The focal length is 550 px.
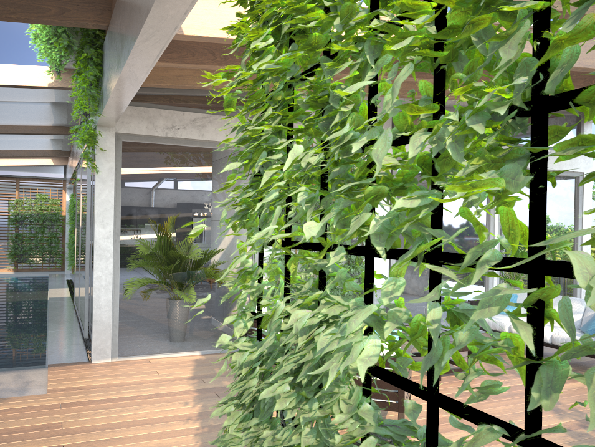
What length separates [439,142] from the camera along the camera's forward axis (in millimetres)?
811

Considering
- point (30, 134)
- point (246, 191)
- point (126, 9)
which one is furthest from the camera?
point (30, 134)

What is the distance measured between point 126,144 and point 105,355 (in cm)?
246

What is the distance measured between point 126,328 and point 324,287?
18.9ft

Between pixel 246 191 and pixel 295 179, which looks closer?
pixel 295 179

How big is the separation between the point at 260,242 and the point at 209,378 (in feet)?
15.0

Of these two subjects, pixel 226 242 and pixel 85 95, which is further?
pixel 226 242

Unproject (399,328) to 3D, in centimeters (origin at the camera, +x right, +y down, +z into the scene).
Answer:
(19, 19, 102)

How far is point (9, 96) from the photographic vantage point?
26.5ft

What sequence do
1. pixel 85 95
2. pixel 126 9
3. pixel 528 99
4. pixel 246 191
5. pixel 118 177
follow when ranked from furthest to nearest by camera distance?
pixel 118 177
pixel 85 95
pixel 126 9
pixel 246 191
pixel 528 99

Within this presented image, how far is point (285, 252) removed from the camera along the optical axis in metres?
1.43

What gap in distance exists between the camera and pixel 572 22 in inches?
23.6

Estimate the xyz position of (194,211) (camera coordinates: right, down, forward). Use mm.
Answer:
(-1270, -146, 6830)

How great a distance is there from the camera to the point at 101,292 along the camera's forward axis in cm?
634

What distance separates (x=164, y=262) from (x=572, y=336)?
633 centimetres

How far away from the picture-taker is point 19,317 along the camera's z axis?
32.1 feet

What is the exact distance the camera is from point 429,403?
0.88m

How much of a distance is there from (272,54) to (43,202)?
18.8 m

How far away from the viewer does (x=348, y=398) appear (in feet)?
3.56

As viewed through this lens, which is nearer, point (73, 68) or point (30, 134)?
point (73, 68)

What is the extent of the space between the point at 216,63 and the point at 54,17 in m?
1.48

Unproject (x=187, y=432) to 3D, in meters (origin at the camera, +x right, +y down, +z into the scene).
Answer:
(-0.84, 1.61, 4.24)

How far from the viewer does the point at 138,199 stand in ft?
21.5
